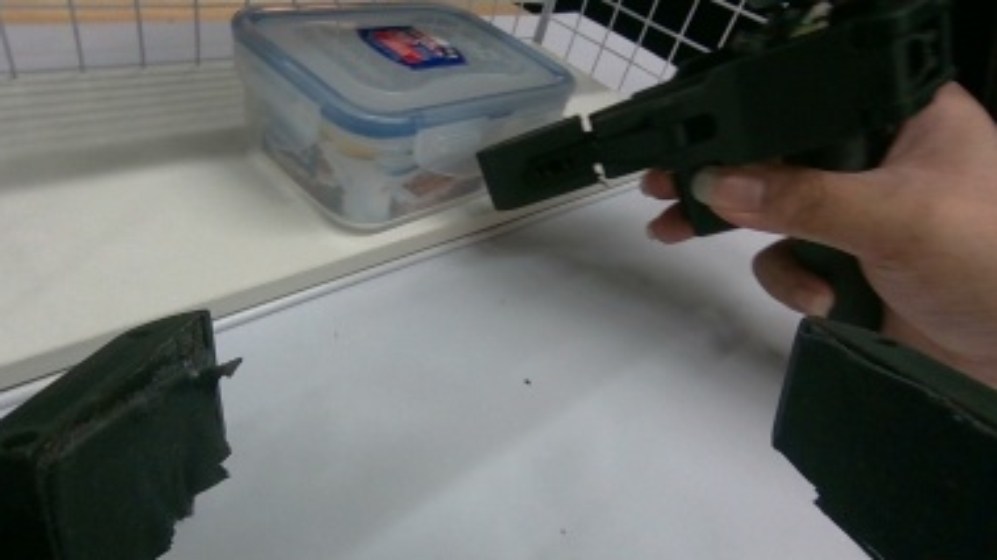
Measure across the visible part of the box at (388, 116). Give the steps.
Actual size ≈ 13.0 cm
Edge pixels: (248, 121), (561, 112)
Apparent size = sqrt((561 - 248)^2 + (121 - 112)^2) = 313 px
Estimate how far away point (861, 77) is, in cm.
14.9
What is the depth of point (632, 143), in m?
0.185
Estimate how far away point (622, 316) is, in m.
0.245
